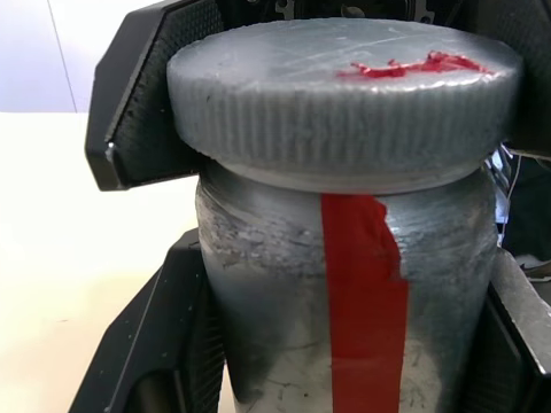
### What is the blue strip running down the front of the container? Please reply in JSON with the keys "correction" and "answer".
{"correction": "The strip is red, not blue.", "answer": "It looks like a piece of tape with a torn edge."}

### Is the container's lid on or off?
The lid is on, covering the top of the container.

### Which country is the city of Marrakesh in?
Morocco

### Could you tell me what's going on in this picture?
A scuffed, silver-grey jar with a ridged lid and a red strip on its side is seen up close between black gripper parts. There is a pale, bright surface to the left and a darker, cluttered area at the right edge.

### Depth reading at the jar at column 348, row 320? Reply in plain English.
It's roughly 6.0cm from the lens.

